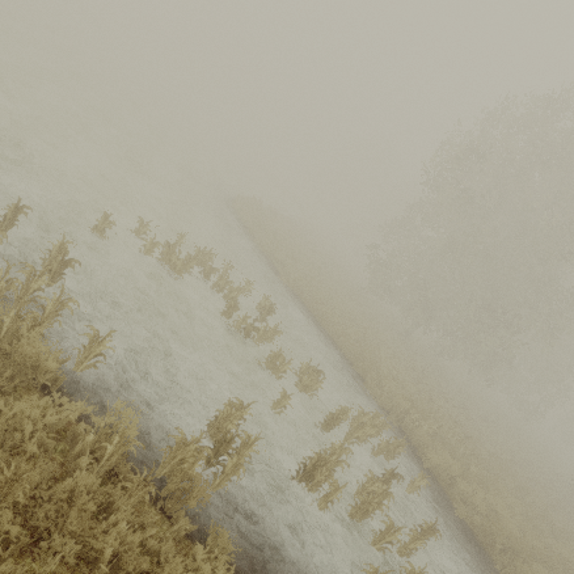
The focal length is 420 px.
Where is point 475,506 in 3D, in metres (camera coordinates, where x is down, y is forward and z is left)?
(6.42, 11.72, -5.46)

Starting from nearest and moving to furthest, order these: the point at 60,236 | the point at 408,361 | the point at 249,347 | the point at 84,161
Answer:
1. the point at 60,236
2. the point at 249,347
3. the point at 84,161
4. the point at 408,361

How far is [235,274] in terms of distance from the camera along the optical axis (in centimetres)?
1511

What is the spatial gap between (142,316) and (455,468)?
10153mm

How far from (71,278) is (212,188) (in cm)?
1894

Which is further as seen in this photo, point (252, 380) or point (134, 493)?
point (252, 380)

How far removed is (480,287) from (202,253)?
20.1 m

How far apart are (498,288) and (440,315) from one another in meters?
5.34

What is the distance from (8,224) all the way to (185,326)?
3860mm

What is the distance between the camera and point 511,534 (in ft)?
35.7

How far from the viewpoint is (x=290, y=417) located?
9.28 metres

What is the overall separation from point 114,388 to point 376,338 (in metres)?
17.0

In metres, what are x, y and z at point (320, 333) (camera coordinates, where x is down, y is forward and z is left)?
(1.90, 16.30, -1.28)

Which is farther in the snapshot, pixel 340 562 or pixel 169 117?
pixel 169 117

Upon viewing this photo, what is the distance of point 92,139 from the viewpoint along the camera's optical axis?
54.4ft

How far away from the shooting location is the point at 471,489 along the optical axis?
39.0ft

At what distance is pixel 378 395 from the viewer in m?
14.4

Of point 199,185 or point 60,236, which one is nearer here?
point 60,236

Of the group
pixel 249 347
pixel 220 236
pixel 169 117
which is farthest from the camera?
pixel 169 117
